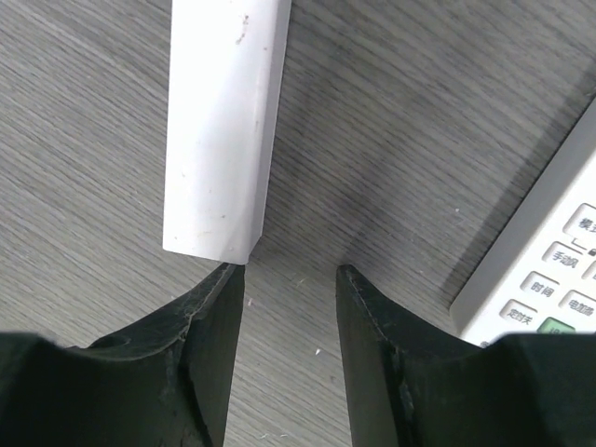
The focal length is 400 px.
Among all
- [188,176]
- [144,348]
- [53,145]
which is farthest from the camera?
[53,145]

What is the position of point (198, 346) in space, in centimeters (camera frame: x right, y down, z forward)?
(-1.9, 2.4, 7.8)

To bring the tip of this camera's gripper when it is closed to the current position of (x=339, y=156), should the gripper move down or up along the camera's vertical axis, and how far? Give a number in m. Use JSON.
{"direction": "up", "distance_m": 0.040}

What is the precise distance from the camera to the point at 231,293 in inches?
4.62

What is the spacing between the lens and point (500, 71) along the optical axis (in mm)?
123

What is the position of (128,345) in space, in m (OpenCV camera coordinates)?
(-0.029, 0.021, 0.069)

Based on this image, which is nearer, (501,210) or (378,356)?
(378,356)

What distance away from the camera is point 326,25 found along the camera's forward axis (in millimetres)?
126

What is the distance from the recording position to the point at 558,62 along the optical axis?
120 mm

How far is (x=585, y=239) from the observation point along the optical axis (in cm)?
11.5

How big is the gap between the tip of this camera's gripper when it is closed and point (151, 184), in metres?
0.061

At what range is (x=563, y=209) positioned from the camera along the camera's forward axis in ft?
0.377

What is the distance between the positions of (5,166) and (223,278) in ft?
0.359

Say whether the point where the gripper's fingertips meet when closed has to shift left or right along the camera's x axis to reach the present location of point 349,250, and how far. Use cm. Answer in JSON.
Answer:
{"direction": "right", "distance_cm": 2.3}

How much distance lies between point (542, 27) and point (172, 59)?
10.7 centimetres

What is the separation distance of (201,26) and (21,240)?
0.126 m

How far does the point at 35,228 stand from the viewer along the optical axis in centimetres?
16.5

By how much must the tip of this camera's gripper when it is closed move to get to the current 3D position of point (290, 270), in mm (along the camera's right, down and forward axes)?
(1, 1, 6)

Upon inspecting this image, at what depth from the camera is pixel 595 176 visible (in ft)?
0.363

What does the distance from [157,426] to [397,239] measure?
10.5 cm

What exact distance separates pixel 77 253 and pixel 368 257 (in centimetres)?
11.9

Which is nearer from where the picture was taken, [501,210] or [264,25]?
[264,25]

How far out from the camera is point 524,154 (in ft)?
0.426

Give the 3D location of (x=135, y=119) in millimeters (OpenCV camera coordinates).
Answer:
(-58, -37, 144)

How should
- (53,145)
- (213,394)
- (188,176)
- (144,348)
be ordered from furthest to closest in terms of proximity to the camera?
(53,145) > (188,176) > (213,394) > (144,348)

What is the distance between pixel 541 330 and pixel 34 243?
19.4 centimetres
